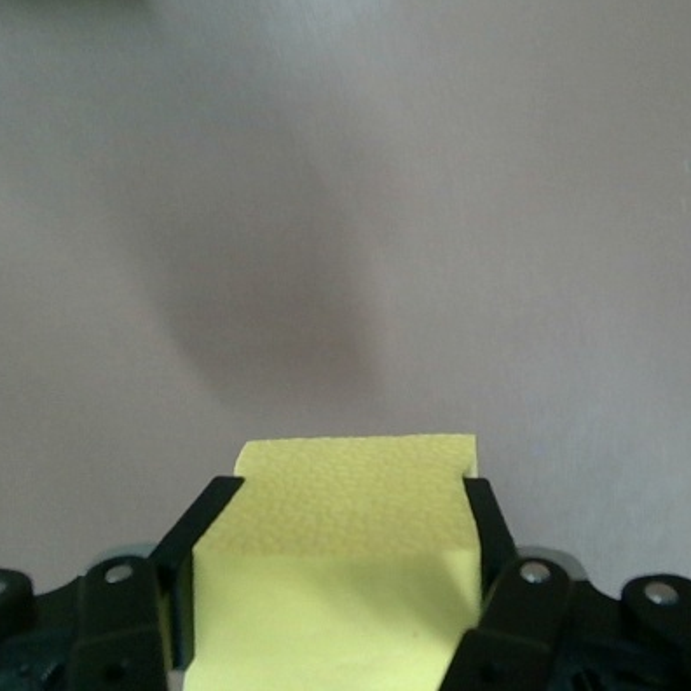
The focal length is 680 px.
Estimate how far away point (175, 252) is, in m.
0.268
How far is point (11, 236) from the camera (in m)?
0.268
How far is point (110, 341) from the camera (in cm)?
27.4
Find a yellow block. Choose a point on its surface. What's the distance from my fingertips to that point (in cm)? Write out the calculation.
Where the fingertips would meet: at (348, 535), depth ~ 16.4 cm
Yellow block: at (337, 567), depth ~ 12.4 cm
Ahead = object depth - fingertip depth = 12.4 - 16.4 = -4.0 cm
Right of the fingertips ~ 0.0 cm
Down from the fingertips ~ -0.9 cm
Total distance = sqrt(ahead**2 + right**2 + down**2) = sqrt((-4.0)**2 + 0.0**2 + (-0.9)**2) = 4.1 cm
